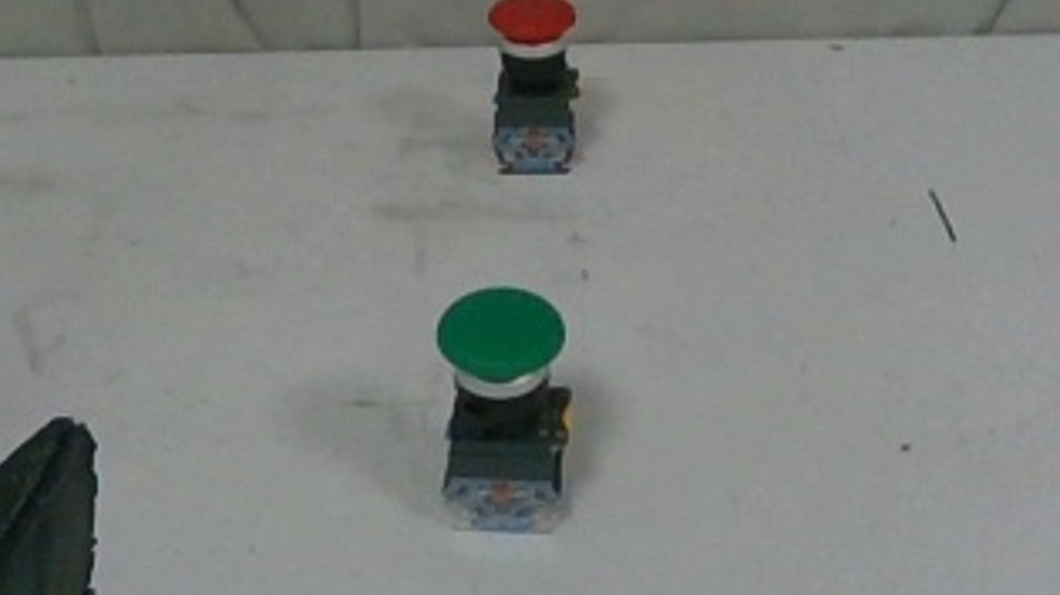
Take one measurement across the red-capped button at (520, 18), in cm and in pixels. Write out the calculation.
Real span ≈ 3.6 cm
Edges: (489, 18), (573, 18)
Apparent span = 573 - 489 = 84 px
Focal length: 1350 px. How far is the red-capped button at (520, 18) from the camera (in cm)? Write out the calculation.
Distance from the camera = focal length × real span / apparent span = 1350 × 3.6 / 84 = 57.9 cm
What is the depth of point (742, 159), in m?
0.609
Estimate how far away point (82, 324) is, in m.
0.526
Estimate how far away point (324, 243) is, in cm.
56.6
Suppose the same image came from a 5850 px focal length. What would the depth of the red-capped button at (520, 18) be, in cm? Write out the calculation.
Distance from the camera = focal length × real span / apparent span = 5850 × 3.6 / 84 = 250.7 cm
